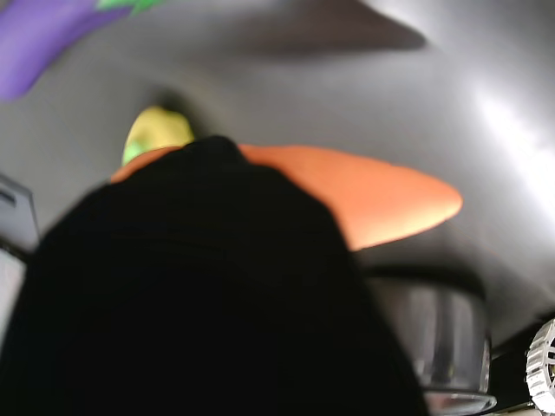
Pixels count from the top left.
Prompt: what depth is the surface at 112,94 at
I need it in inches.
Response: About 6.8 inches.

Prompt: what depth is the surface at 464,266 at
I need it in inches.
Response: About 9.5 inches.

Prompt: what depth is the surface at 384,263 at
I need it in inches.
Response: About 10.1 inches.

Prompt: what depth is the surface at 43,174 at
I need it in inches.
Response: About 9.8 inches.

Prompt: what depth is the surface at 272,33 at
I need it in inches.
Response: About 5.2 inches.

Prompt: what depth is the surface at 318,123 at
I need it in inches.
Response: About 6.6 inches.

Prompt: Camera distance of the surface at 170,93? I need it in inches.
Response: Roughly 6.6 inches.

